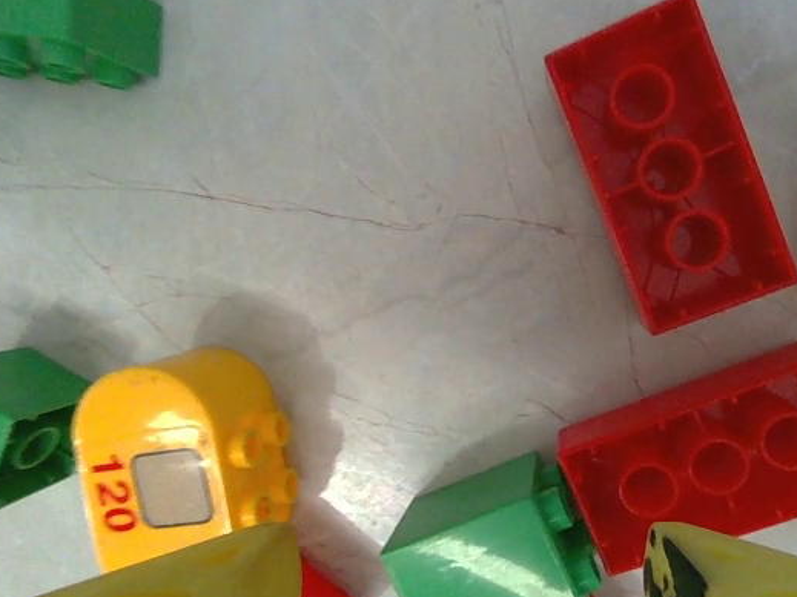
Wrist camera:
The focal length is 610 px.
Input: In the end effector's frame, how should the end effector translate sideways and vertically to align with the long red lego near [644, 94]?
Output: right: 3.7cm, up: 6.1cm
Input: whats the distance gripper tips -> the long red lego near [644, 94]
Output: 9.9cm
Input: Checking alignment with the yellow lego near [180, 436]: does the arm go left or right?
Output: left
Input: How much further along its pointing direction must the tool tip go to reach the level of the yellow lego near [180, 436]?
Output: 4.7cm
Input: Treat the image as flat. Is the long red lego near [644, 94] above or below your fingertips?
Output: above
